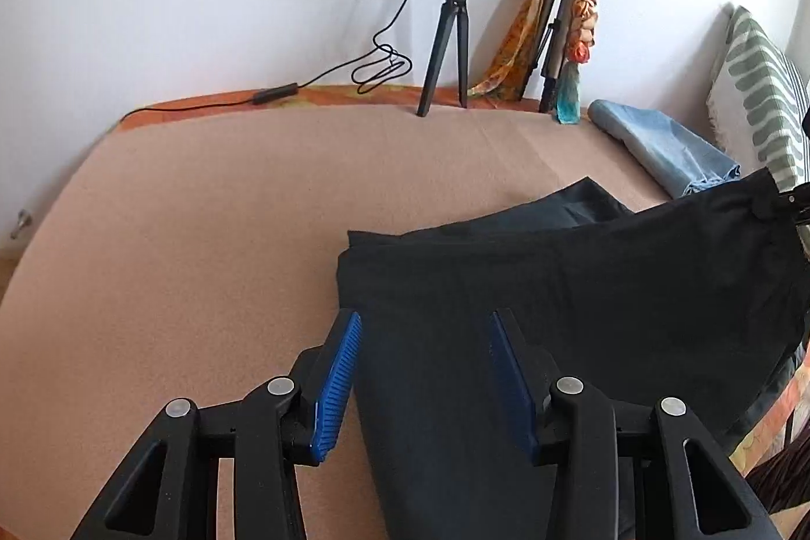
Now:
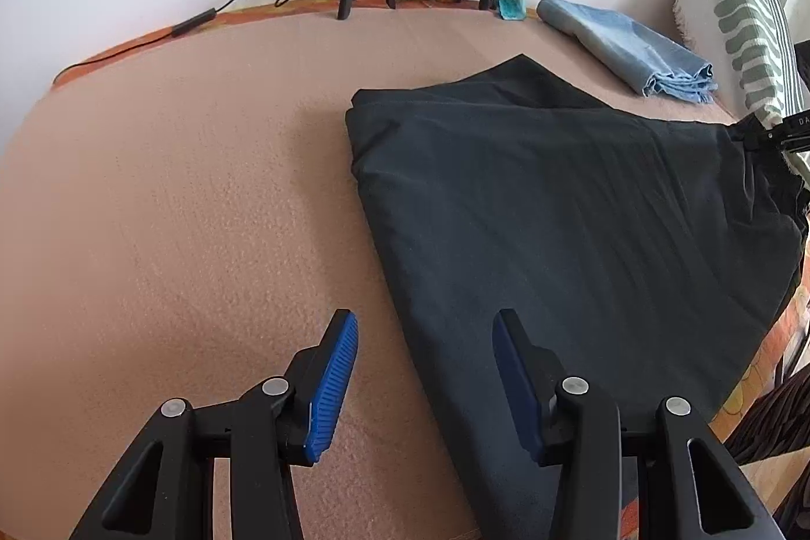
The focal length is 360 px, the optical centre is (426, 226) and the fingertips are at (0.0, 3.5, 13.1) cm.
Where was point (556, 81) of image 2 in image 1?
[614, 204]
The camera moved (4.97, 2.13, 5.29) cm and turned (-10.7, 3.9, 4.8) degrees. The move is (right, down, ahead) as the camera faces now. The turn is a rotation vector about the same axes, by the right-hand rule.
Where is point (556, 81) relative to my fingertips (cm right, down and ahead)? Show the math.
Match in image 1: (614, 204)
Lens distortion: too large to triangulate
Depth ≈ 27.0 cm
Right of the camera ≈ 10.8 cm
Down from the camera ≈ -12.2 cm
From the fingertips = (right, down, depth) − fingertips = (10.8, -12.2, 27.0) − (0.0, 3.5, 13.1) = (10.8, -15.7, 13.9) cm
Between the fingers? no
